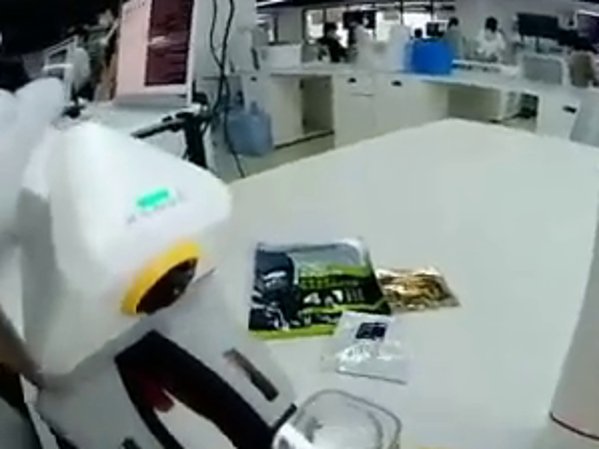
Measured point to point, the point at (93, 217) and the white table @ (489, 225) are 19in apart.
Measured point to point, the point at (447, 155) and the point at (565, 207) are 11in apart.
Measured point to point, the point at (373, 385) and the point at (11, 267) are 9in apart.
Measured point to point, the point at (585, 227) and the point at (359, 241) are 12in apart.
